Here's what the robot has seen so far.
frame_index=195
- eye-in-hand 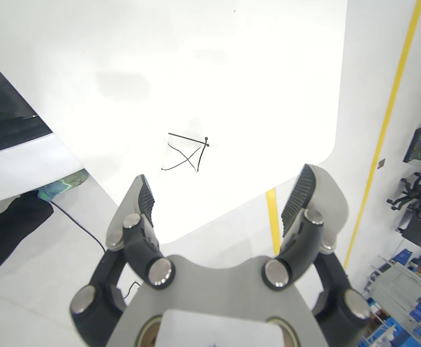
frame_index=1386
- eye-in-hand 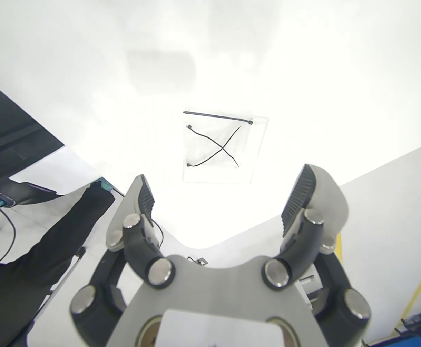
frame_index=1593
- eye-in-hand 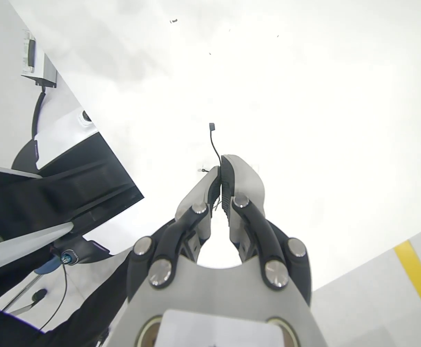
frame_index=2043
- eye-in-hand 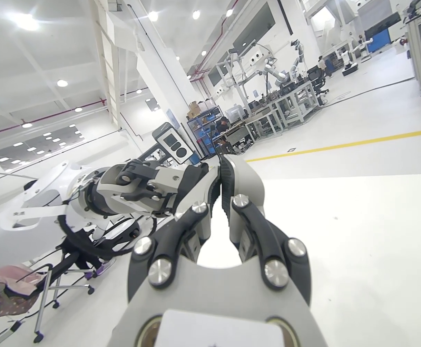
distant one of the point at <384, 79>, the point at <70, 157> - The point at <70, 157>
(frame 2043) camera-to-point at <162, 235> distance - 7.5 cm
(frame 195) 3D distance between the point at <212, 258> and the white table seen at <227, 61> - 163.6 cm
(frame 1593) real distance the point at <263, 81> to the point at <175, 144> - 18.1 cm
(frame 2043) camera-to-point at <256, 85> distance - 524.4 cm
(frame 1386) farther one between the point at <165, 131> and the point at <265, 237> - The point at <265, 237>
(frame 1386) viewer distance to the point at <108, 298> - 6.9 cm
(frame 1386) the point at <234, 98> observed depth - 18.5 cm
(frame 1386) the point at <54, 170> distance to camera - 54.1 cm
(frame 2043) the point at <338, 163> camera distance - 165.2 cm
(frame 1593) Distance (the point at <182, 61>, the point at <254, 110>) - 14.5 cm
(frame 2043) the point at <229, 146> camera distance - 436.9 cm
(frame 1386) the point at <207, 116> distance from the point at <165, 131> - 5.8 cm
